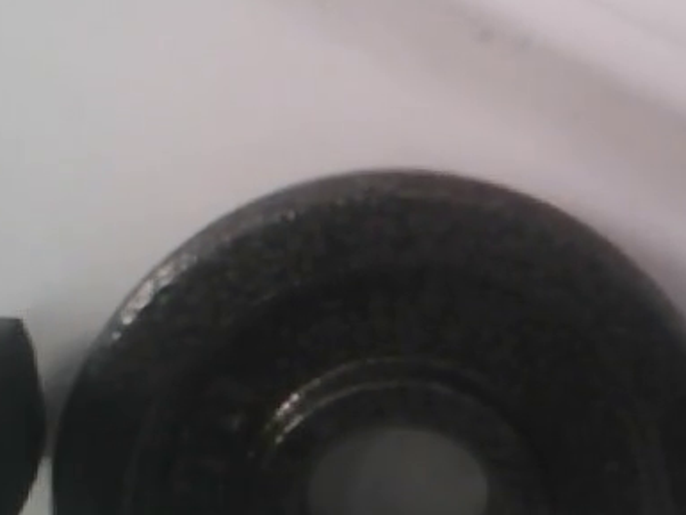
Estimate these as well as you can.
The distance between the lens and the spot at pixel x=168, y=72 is 12 centimeters.
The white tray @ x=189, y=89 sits 12 centimeters from the camera.
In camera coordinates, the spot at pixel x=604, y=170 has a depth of 12 centimeters.
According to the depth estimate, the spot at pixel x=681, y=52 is 11 centimeters from the camera.
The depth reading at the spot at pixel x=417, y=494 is 11 centimeters.
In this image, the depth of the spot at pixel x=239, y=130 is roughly 12 centimeters.
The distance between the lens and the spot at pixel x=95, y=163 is 12 centimeters.
